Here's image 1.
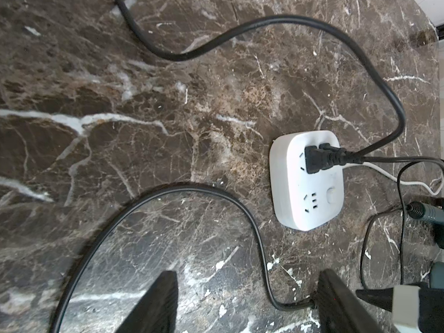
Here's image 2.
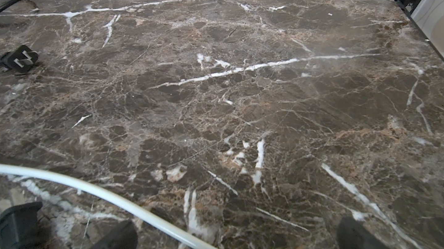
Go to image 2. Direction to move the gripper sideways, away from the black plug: right.
